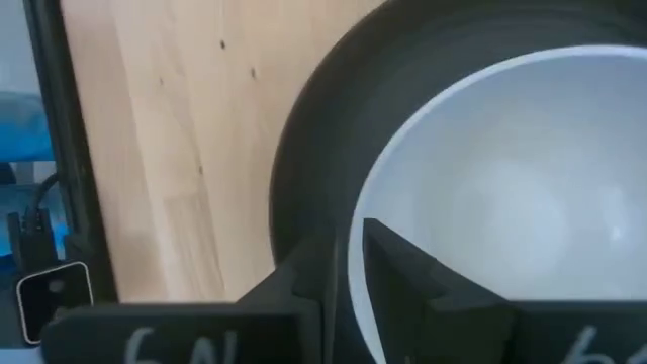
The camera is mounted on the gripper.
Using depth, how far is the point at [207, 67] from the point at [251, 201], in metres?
0.095
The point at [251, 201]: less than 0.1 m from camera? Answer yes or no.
No
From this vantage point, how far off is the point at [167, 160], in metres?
0.233
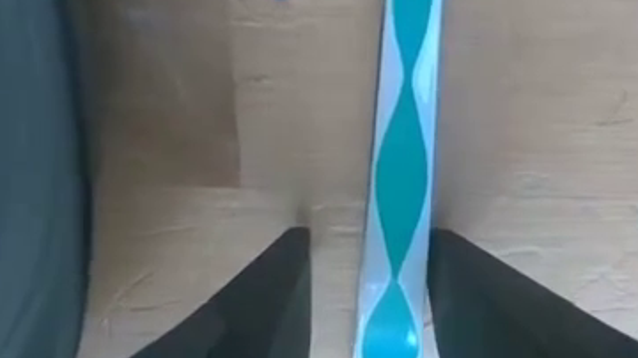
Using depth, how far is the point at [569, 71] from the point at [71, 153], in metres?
0.091
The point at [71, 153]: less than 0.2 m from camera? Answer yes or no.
Yes
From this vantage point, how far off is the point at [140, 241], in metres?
0.120
